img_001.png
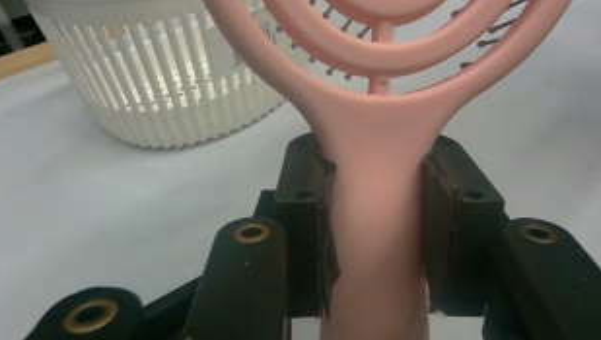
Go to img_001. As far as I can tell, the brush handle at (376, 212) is 89 millimeters from the camera.
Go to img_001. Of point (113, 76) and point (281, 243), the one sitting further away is point (113, 76).
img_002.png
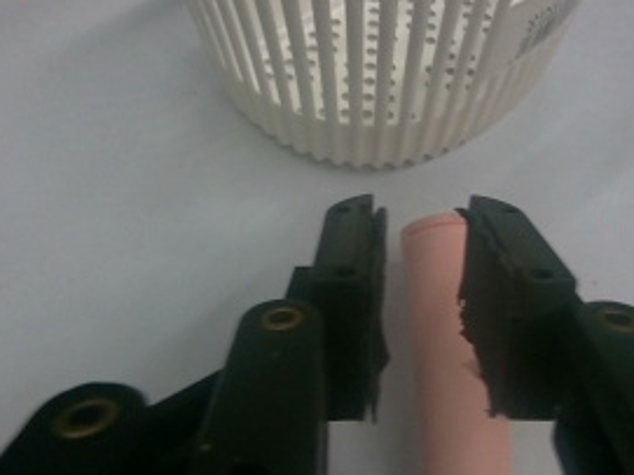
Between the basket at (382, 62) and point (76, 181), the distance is 128 millimeters.
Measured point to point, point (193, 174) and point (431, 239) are 100 millimeters apart.
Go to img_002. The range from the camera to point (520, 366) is 78 millimeters.
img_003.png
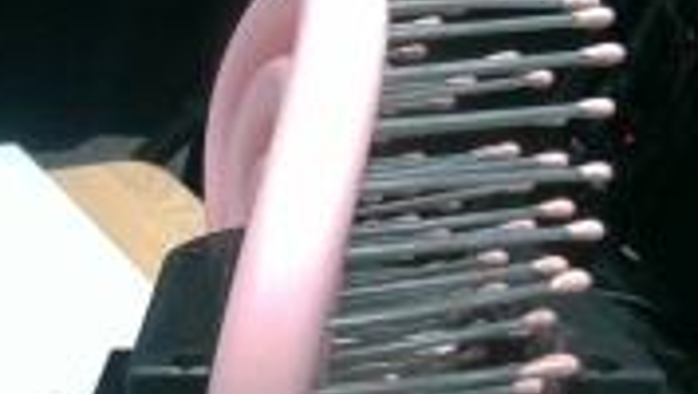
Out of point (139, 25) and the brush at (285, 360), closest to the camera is the brush at (285, 360).
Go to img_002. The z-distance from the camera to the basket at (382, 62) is 133 millimeters.
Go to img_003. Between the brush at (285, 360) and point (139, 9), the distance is 1293 millimeters.
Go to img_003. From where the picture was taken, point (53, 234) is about 400 millimeters away.
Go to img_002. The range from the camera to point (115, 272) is 182 millimeters.
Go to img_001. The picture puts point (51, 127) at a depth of 293 millimeters.
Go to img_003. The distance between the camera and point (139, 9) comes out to 1285 millimeters.
